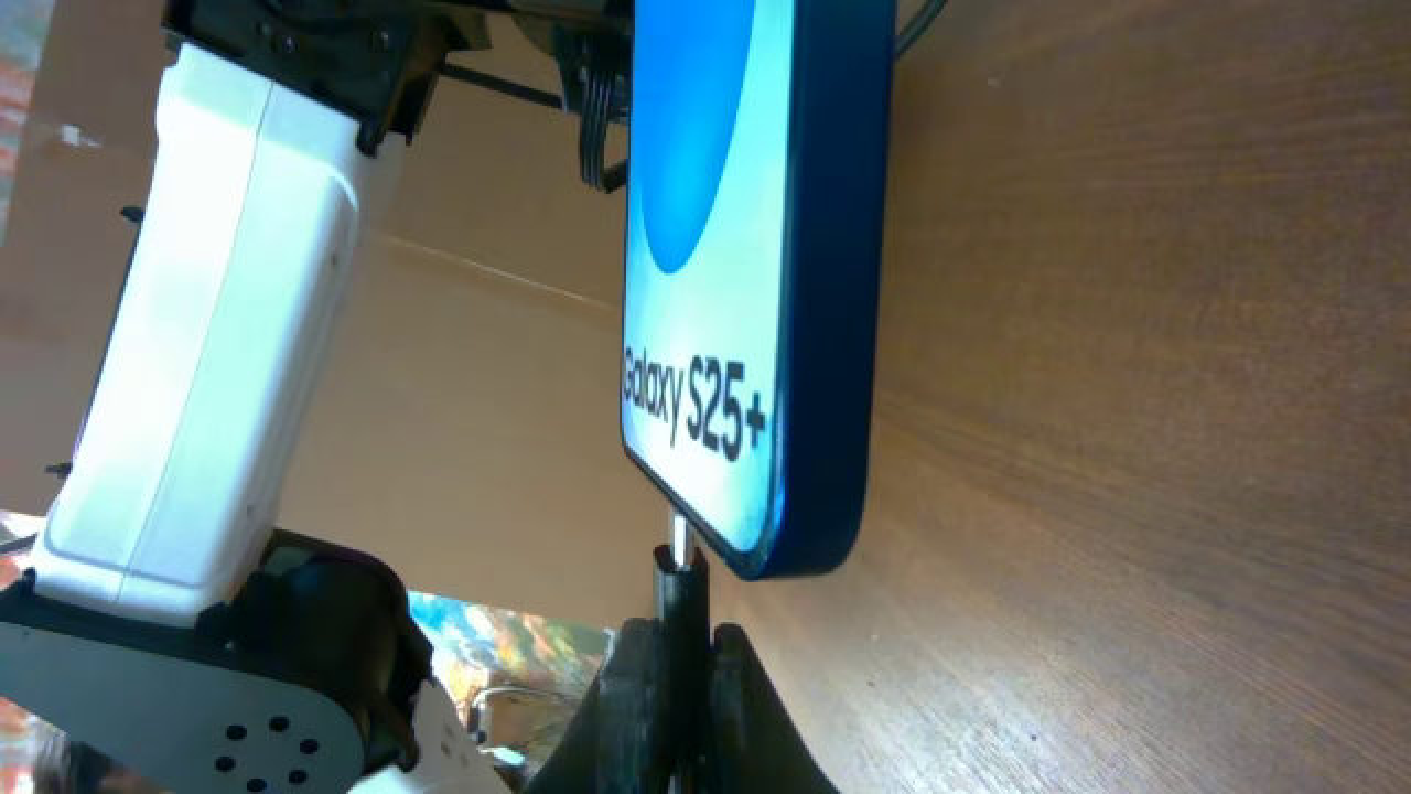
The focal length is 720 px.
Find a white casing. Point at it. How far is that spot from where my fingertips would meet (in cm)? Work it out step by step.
Where the fingertips would meet: pixel (697, 657), depth ≈ 9.5 cm
White casing: pixel (267, 184), depth ≈ 20.7 cm
Ahead = object depth - fingertip depth = 20.7 - 9.5 = 11.2 cm
Right of the fingertips ≈ -12.6 cm
Down from the fingertips ≈ -9.6 cm
Distance = √(ahead² + right² + down²) = √(11.2² + (-12.6)² + (-9.6)²) = 19.4 cm
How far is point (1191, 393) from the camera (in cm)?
30.1
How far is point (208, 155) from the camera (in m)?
0.202
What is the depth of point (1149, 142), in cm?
35.8
